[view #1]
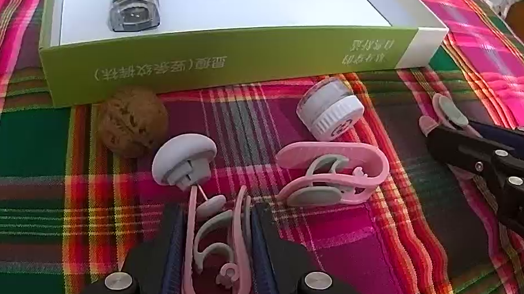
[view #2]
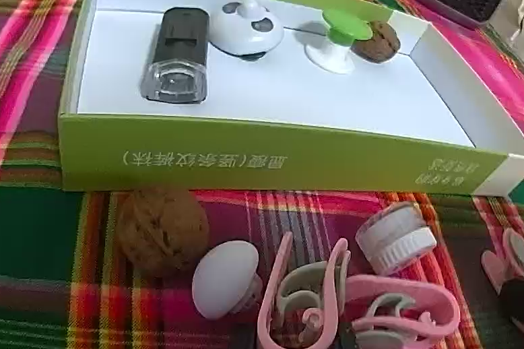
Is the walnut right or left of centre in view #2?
right
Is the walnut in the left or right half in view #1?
left
